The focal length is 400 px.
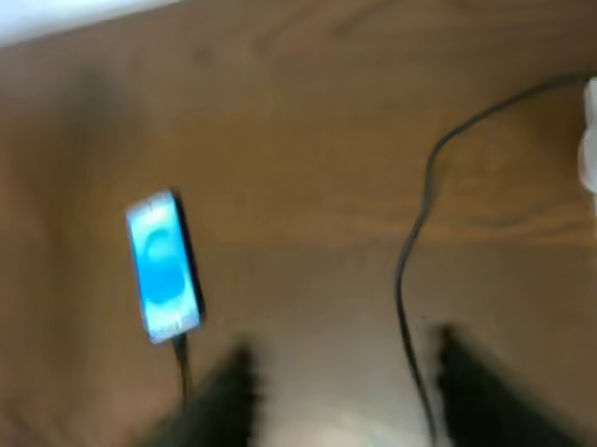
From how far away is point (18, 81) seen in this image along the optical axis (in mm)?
690

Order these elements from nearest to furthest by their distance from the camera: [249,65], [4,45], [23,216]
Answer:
[249,65], [23,216], [4,45]

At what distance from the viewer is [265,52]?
496mm

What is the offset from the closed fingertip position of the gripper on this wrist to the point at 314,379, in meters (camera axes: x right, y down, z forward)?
(0.007, 0.115, 0.293)

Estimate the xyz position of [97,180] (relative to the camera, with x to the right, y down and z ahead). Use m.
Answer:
(-0.269, -0.058, 0.568)

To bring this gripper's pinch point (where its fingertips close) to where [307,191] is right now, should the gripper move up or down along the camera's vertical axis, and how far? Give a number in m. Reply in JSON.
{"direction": "up", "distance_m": 0.068}

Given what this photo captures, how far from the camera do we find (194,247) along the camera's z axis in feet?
1.569

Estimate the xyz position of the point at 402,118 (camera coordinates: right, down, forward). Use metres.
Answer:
(0.107, -0.108, 0.406)

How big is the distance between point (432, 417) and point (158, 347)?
30.4 cm

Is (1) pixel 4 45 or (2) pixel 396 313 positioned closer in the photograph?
(2) pixel 396 313

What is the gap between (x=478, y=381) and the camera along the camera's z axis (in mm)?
75

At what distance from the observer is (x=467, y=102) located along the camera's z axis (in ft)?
1.253

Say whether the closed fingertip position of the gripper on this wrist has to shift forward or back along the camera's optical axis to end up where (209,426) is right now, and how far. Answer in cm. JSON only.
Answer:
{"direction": "back", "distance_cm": 1.7}

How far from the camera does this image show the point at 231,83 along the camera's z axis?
507 mm

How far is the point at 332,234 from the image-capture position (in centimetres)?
41.1

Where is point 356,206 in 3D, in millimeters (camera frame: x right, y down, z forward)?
(60, -17, 407)

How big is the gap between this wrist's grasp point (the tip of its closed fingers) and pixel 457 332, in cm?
28.8

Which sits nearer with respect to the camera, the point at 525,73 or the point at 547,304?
the point at 547,304

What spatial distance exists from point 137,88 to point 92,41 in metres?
0.141

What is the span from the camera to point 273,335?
41.5cm

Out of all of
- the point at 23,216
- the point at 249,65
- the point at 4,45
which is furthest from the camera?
the point at 4,45

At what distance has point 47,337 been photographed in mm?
545

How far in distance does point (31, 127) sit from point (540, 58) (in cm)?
69.8

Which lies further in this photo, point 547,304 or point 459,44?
point 459,44

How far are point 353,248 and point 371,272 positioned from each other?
3.0 cm

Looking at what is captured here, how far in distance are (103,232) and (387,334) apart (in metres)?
0.386

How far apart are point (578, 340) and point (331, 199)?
253 mm
